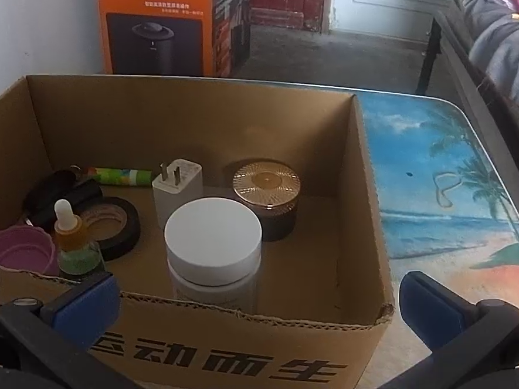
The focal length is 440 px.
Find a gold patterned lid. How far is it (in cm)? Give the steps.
Pixel: (265, 185)
Opposite edges: (233, 188), (299, 188)
Span in pixels = 299 − 233 = 66 px
Real span ≈ 5.3 cm
Distance from the camera = focal length × real span ÷ span in pixels = 440 × 5.3 ÷ 66 = 35.3 cm
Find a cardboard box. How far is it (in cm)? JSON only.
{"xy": [168, 21], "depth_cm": 129.1}
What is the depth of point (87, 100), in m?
0.366
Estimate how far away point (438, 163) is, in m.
0.462
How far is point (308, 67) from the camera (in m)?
1.710
